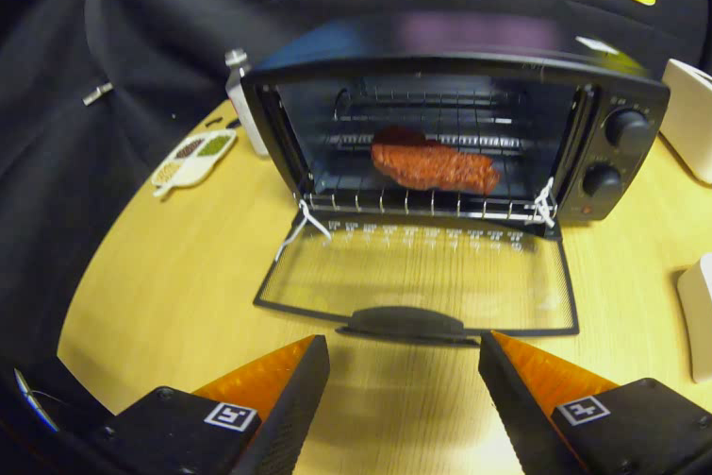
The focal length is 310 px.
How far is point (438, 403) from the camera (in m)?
0.195
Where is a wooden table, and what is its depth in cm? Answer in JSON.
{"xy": [163, 280], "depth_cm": 31.1}
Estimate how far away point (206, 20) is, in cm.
50.3
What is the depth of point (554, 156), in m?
0.236
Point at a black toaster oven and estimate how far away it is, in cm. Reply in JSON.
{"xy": [617, 148], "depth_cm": 19.1}
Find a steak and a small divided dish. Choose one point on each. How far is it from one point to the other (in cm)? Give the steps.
Steak: pixel (434, 165), depth ≈ 23.6 cm
Small divided dish: pixel (193, 160), depth ≈ 45.4 cm
Difference in the image plane ≈ 40.0 cm
Depth difference = 45.4 - 23.6 = 21.8 cm
Total distance = sqrt(difference in the image plane^2 + depth difference^2) = sqrt(40.0^2 + 21.8^2) = 45.6 cm
